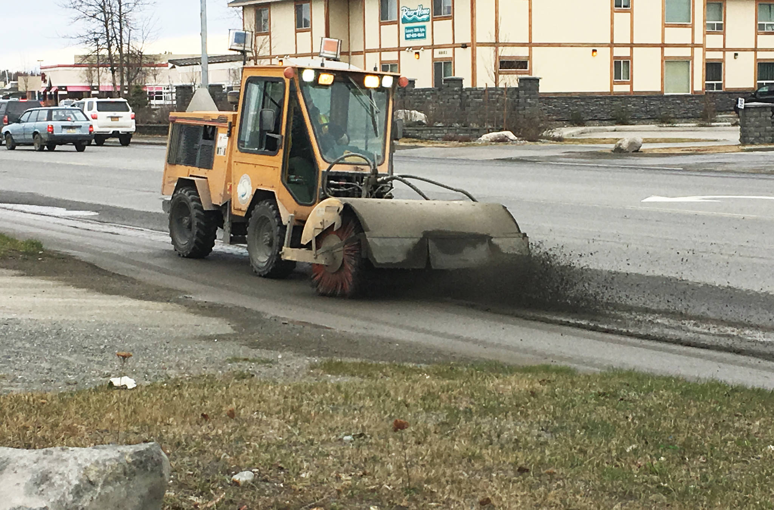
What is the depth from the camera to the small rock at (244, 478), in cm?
494.9
